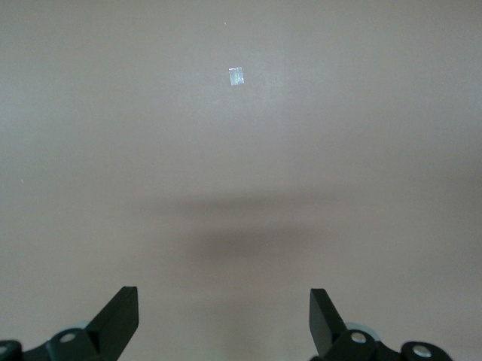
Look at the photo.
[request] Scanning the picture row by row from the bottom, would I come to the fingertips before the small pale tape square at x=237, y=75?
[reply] yes
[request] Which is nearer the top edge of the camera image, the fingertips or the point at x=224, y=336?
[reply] the fingertips
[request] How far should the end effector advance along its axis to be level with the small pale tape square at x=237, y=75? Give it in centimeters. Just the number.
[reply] 38.7
